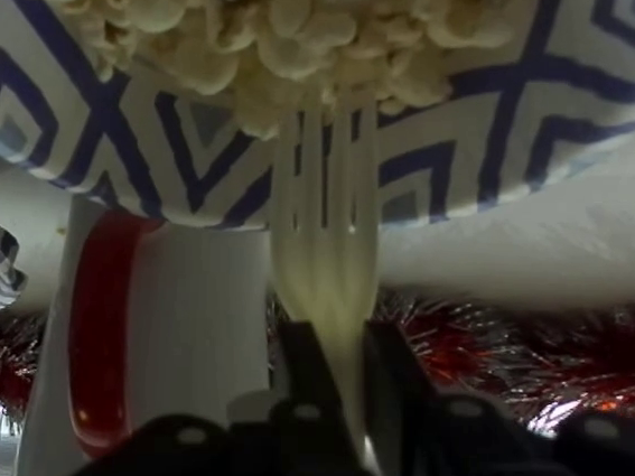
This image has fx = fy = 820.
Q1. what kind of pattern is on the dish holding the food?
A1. it has dark blue angular lines and nested chevron shapes on a pale background.

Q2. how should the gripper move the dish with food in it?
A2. keep it level so nothing spills

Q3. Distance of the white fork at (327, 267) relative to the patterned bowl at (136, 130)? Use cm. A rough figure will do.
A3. 6cm.

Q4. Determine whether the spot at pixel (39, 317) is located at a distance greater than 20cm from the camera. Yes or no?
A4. Yes.

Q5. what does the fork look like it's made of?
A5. pale plastic

